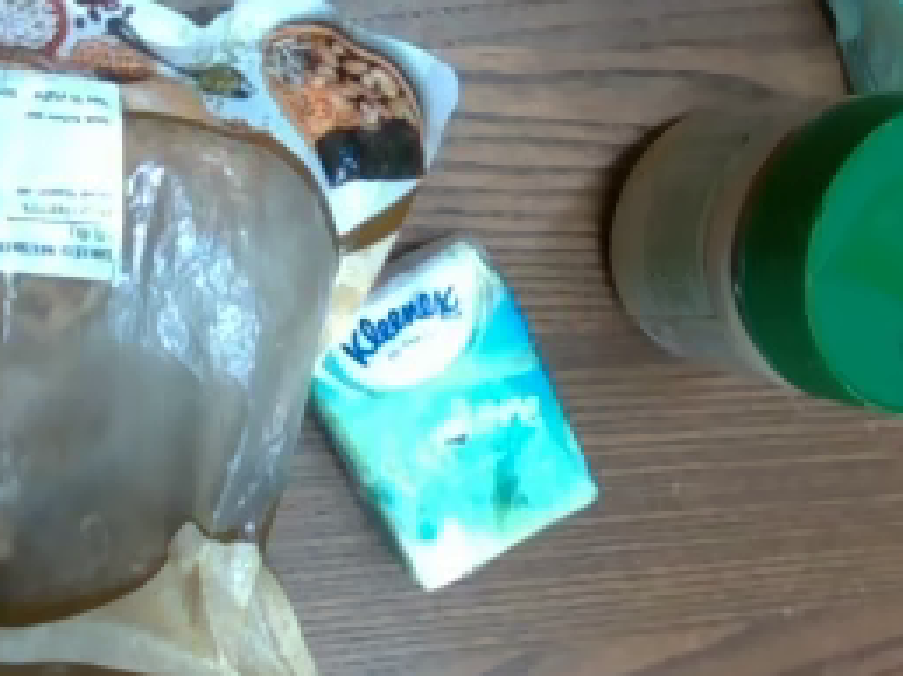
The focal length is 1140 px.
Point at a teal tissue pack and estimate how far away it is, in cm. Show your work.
Location: (432, 387)
Opposite edges: (378, 290), (517, 541)
Apparent span = sqrt((517 - 378)^2 + (541 - 290)^2) = 287 px
Real span: about 7.2 cm
Depth = focal length * real span / apparent span = 1140 * 7.2 / 287 = 28.6 cm
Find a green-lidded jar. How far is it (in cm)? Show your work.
Location: (845, 229)
Opposite edges: (845, 99), (845, 401)
Apparent span = 401 - 99 = 302 px
Real span: about 6.2 cm
Depth = focal length * real span / apparent span = 1140 * 6.2 / 302 = 23.4 cm
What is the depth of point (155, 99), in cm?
22.2
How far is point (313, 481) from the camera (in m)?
0.30
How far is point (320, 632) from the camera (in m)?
0.31
